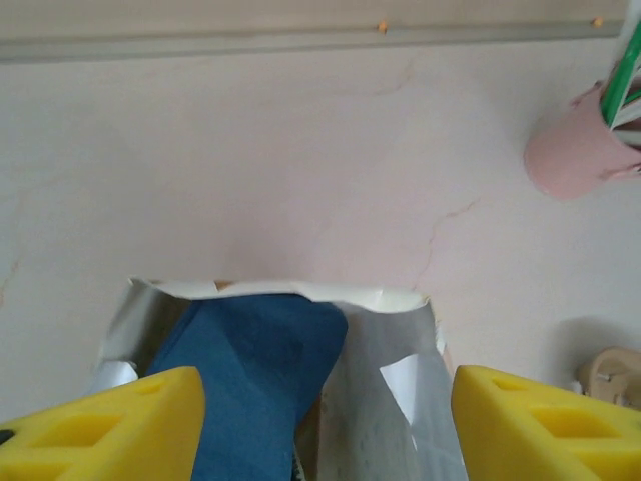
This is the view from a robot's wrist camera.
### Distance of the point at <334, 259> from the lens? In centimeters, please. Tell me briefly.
Close to 41.9 cm.

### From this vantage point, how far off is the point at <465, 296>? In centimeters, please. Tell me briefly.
Estimated at 42.8 cm.

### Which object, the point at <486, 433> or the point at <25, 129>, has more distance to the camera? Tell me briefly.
the point at <25, 129>

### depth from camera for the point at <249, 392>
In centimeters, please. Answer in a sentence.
It's about 16.7 cm away.

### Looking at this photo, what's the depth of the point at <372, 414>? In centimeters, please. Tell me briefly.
Maybe 23.3 cm.

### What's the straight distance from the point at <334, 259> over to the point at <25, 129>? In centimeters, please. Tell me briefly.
Around 35.1 cm, point to point.

